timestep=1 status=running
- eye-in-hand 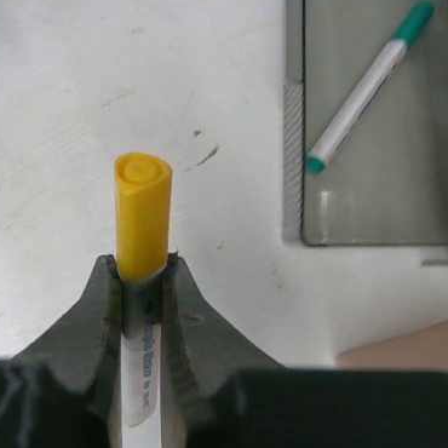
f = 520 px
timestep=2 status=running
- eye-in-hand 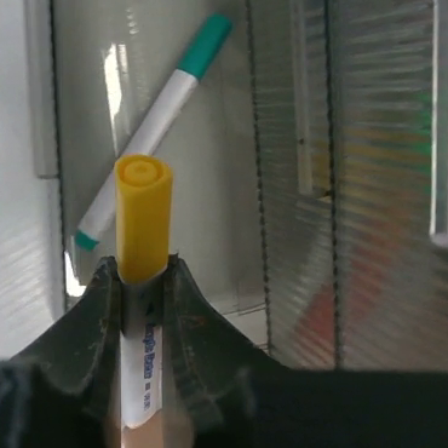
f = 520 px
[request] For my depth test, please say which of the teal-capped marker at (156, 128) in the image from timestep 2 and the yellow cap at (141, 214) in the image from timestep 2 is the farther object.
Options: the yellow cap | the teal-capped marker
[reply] the teal-capped marker
